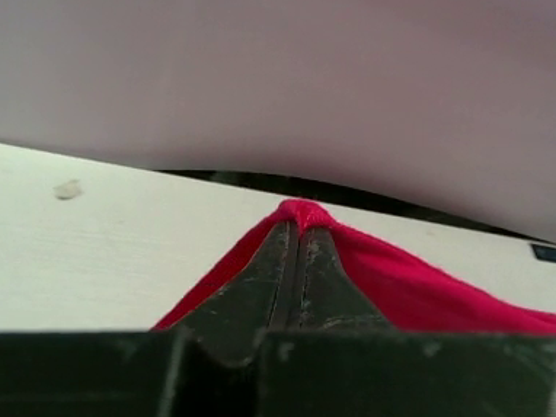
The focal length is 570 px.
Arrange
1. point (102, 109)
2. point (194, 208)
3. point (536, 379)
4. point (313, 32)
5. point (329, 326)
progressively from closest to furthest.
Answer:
point (536, 379) < point (329, 326) < point (313, 32) < point (102, 109) < point (194, 208)

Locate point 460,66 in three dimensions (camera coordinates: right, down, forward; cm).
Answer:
(21.9, -17.1, 66.2)

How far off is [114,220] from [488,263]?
554mm

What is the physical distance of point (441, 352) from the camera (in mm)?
34

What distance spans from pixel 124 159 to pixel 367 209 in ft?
1.175

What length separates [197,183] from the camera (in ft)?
2.441

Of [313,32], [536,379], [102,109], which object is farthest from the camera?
[102,109]

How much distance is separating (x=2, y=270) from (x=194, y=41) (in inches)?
11.87

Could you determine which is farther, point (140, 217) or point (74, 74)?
point (140, 217)

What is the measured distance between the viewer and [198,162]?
771mm

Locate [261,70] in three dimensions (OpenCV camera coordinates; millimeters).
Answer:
(-19, -159, 652)

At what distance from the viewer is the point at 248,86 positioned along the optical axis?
672 mm

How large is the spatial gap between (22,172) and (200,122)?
0.207 meters

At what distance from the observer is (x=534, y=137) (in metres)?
0.766

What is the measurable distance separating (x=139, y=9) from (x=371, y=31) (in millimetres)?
247

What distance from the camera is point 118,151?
728 mm

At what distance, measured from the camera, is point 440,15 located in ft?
1.976

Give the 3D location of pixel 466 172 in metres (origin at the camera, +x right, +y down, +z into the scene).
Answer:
(0.280, -0.054, 0.828)

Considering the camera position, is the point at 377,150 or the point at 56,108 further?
the point at 377,150

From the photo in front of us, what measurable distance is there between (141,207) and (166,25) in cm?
21.8

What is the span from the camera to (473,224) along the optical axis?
0.932m

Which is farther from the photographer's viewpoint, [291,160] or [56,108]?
[291,160]

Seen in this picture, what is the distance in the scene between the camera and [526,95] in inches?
27.68
